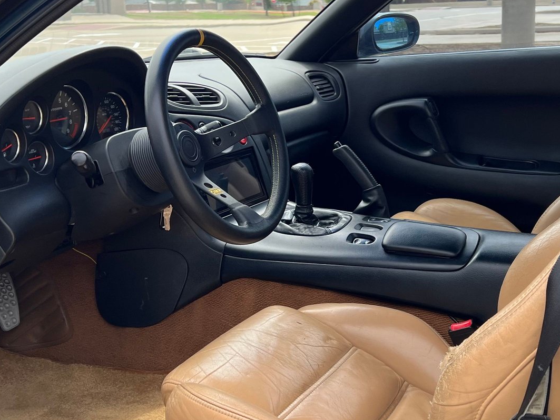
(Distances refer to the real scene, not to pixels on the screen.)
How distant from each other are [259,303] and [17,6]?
1.29 meters

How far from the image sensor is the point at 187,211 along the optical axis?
179 centimetres

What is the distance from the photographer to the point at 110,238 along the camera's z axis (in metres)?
2.40

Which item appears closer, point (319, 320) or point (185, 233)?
point (319, 320)

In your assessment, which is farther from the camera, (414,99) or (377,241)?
(414,99)

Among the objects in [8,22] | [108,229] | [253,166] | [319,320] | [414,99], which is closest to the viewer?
[8,22]

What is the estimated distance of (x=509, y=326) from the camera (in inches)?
38.2

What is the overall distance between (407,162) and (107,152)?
1.46 metres

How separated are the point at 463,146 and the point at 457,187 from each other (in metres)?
0.18

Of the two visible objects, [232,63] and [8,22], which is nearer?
[8,22]

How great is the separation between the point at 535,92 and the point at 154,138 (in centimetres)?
173

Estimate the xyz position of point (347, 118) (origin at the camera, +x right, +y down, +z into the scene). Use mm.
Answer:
(291, -395, 3264)

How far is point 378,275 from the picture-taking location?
6.86ft

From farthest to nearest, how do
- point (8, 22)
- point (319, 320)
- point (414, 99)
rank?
1. point (414, 99)
2. point (319, 320)
3. point (8, 22)

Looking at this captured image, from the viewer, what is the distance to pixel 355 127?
3273 mm

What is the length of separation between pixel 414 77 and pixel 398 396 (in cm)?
177

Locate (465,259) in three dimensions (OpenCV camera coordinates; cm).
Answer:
(50, 13, 203)

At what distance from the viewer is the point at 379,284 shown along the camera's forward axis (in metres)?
2.09

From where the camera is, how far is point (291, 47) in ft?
10.6

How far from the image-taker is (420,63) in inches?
122

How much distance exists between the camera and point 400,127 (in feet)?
10.5

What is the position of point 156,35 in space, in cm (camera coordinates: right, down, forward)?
(-34, -48, 211)

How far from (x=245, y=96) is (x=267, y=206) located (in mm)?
719
